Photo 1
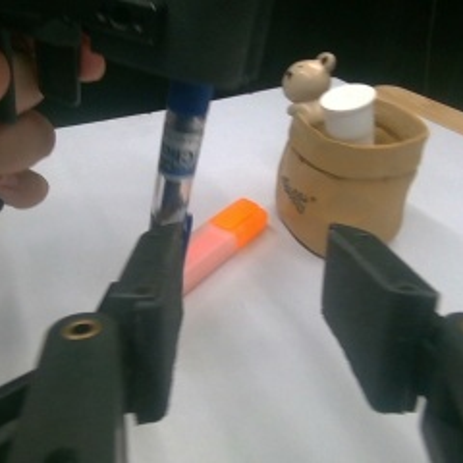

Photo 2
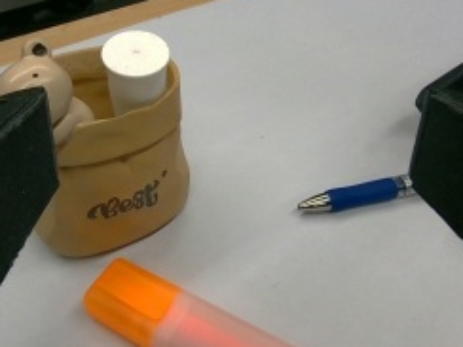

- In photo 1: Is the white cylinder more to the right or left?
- Right
